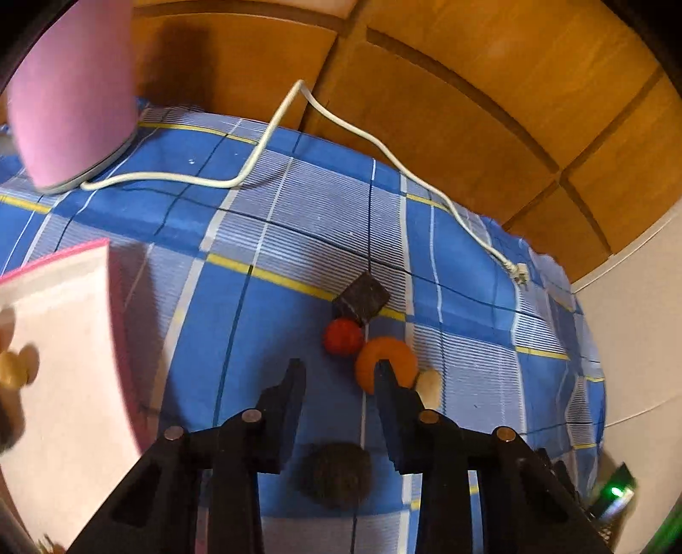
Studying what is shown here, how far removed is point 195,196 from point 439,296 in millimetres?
243

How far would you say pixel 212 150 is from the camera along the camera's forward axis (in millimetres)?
211

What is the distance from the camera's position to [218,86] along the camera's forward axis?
22.4 centimetres

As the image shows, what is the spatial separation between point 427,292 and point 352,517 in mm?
204

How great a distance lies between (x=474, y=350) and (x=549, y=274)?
15.03 inches

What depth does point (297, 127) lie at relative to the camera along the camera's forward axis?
0.29 metres

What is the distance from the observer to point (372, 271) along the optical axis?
0.22 m

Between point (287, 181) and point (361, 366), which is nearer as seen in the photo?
point (361, 366)

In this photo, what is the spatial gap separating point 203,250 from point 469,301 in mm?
264

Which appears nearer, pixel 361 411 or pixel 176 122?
pixel 361 411

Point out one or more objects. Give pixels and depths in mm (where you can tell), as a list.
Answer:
- green light (615,492)
- blue checked cloth (264,324): 167 mm
- dark round fruit (337,473): 122 mm
- orange (398,353): 163 mm
- dark cube (361,298): 175 mm
- pink-rimmed white tray (73,341)

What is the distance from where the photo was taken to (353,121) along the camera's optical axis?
0.28 metres

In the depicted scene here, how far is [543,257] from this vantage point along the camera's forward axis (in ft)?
1.44

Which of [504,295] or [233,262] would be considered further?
[504,295]

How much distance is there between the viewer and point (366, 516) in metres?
0.13

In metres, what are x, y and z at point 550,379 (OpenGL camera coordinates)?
(0.307, -0.120, -0.273)

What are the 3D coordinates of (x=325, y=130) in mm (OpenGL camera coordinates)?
(-18, 219, -294)

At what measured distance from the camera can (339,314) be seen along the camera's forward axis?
0.595 feet
